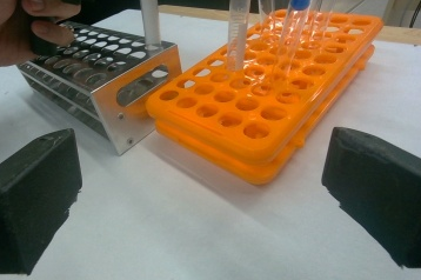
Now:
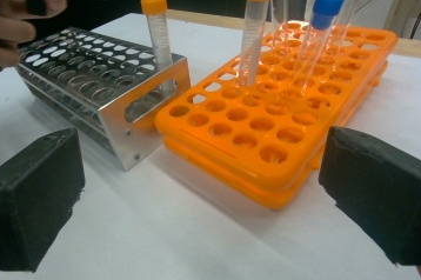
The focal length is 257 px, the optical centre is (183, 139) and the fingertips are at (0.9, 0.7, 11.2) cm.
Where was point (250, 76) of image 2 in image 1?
[237, 62]
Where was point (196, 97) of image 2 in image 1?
[187, 82]
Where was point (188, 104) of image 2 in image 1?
[178, 88]
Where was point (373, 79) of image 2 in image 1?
[358, 63]
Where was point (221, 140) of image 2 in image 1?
[208, 120]
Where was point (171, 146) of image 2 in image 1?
[162, 130]
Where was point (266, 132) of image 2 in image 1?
[250, 111]
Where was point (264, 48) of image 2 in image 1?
[253, 36]
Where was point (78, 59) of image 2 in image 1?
[73, 49]
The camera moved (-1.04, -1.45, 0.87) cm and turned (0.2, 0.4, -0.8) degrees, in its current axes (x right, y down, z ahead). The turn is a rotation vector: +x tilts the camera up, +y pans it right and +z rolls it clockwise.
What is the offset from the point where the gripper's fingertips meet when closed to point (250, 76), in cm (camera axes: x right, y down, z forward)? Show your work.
In image 1: (237, 62)
Lens distortion: small
Without the rotation = (237, 62) rotated by (-0.2, -0.4, 0.8) degrees = (236, 64)
Disparity in x = 236 - 250 = -14 px
Pixels from centre = 236 - 183 = 53 px
Depth = (focal length * move right - pixels from centre * move ahead) / disparity = (257 * (-1.04) - 53 * 0.87) / (-14) = (-267.28 - 46.11) / (-14) = -313.39 / (-14) = 22.4 cm
Right of the camera = (x - centre x) * depth / focal length = (250 - 183) * 22.4 / 257 = 5.8 cm
Down from the camera = (y - centre y) * depth / focal length = (76 - 139) * 22.4 / 257 = -5.5 cm
Offset = (right, down, depth) - fingertips = (5.8, -5.5, 22.4) - (0.9, 0.7, 11.2) = (4.9, -6.2, 11.2) cm
Would closing now pinch that exact spot? no
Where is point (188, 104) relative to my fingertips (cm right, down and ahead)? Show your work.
In image 1: (178, 88)
Lens distortion: small
Without the rotation = (178, 88) rotated by (-0.2, -0.4, 0.8) degrees = (177, 89)
Disparity in y = 89 - 104 = -15 px
Pixels from centre = 89 - 139 = -50 px
Depth = (focal length * move down - pixels from centre * move ahead) / disparity = (257 * (-1.45) - (-50) * 0.87) / (-15) = (-372.65 - (-43.5)) / (-15) = -329.15 / (-15) = 21.9 cm
Right of the camera = (x - centre x) * depth / focal length = (188 - 183) * 21.9 / 257 = 0.4 cm
Down from the camera = (y - centre y) * depth / focal length = (104 - 139) * 21.9 / 257 = -3.0 cm
Offset = (right, down, depth) - fingertips = (0.4, -3.0, 21.9) - (0.9, 0.7, 11.2) = (-0.5, -3.7, 10.7) cm
Would closing now pinch that exact spot? no
